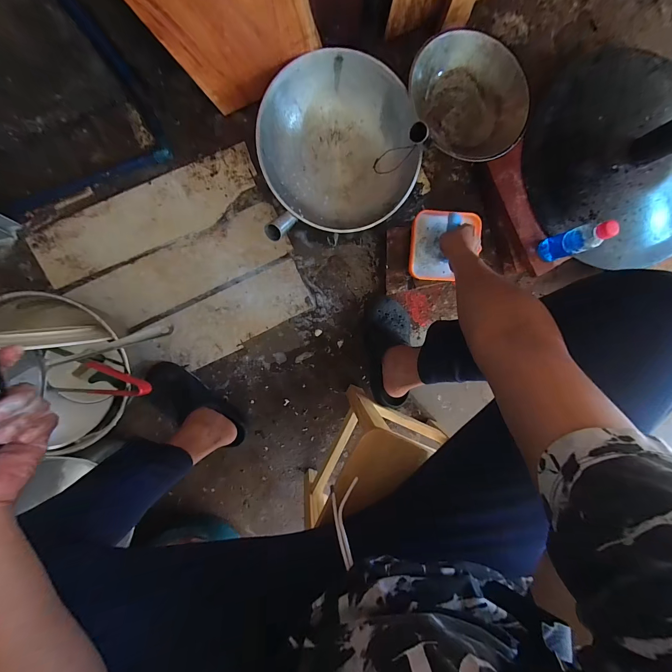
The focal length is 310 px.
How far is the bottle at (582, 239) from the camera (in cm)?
62.4
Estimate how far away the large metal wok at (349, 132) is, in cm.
64.5
